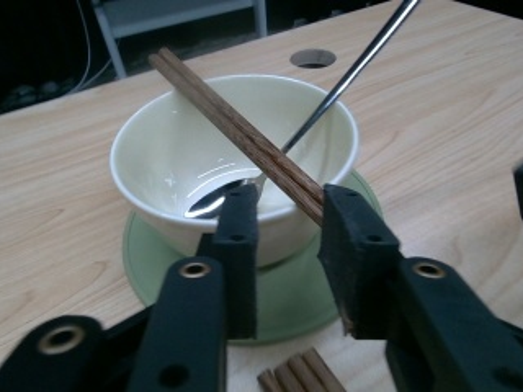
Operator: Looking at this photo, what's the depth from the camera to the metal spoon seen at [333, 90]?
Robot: Looks like 19.1 cm.
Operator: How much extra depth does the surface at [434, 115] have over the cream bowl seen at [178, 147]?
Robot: Depth difference is 7.5 cm.
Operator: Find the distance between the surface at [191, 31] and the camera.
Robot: Depth: 190.7 cm.
